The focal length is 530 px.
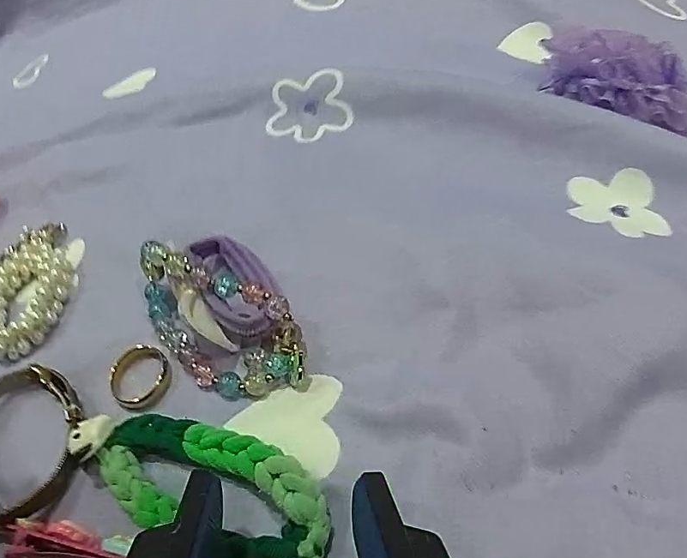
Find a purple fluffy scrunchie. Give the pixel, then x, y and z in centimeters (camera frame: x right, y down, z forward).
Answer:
[626,79], at (12.6, -9.1, 19.8)

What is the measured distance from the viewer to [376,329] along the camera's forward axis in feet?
0.545

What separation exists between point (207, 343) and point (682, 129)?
216 mm

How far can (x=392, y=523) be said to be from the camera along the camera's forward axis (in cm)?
9.6

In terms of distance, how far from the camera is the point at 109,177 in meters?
0.252

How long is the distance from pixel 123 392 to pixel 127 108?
7.59 inches

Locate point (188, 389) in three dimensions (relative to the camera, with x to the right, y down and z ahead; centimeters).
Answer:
(-5.1, 3.6, 16.7)

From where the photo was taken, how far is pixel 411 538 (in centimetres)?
9.2

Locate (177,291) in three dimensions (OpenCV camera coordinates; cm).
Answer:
(-5.6, 0.4, 17.4)

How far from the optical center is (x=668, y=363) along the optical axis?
13.7 cm

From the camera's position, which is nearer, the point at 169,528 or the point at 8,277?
the point at 169,528

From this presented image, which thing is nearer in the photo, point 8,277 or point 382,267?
point 382,267

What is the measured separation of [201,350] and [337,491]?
0.068 m

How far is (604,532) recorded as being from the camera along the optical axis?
113mm

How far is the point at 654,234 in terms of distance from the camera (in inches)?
6.63

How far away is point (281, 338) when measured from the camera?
16.4 cm

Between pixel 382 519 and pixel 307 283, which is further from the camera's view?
pixel 307 283

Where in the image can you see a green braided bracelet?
(236, 490)

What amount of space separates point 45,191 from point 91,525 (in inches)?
7.99

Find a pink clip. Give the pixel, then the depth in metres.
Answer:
[56,537], 0.125 metres
